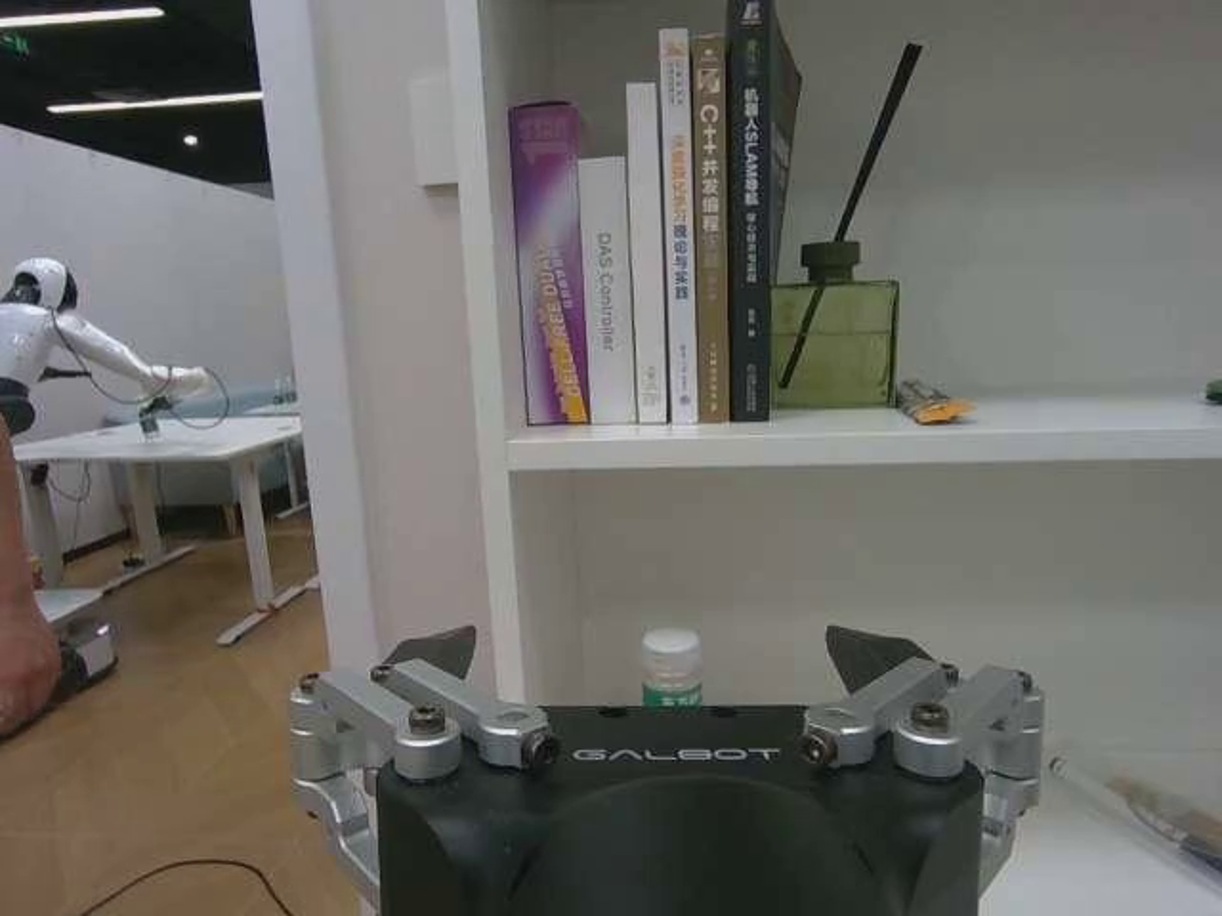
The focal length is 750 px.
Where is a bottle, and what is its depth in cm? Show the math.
Location: (669, 649)
Edges: (644, 667), (699, 667)
Apparent size = 699 - 644 = 55 px
True size ≈ 3.7 cm
Depth = focal length * true size / apparent size = 750 * 3.7 / 55 = 50.5 cm
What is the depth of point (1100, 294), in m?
0.62
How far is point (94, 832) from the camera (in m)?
1.78
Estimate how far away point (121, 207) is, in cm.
401.5
